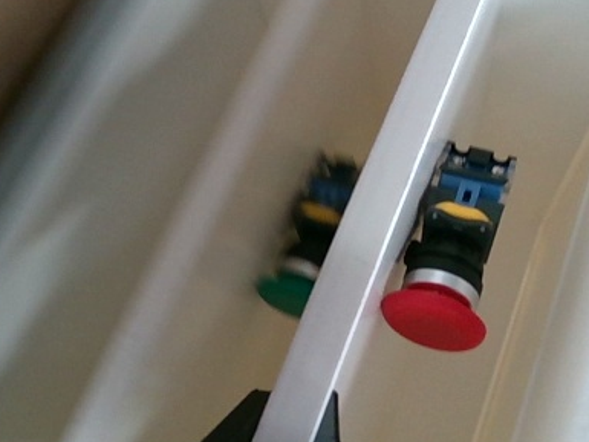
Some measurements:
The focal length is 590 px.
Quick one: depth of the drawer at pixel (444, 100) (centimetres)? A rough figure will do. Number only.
15
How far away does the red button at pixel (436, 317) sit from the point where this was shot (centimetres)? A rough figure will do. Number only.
17
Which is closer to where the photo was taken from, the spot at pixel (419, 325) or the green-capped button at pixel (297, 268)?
spot at pixel (419, 325)
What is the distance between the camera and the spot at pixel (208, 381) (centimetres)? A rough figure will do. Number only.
26
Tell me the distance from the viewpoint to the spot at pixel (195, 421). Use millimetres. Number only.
253
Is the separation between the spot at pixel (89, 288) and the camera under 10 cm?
No
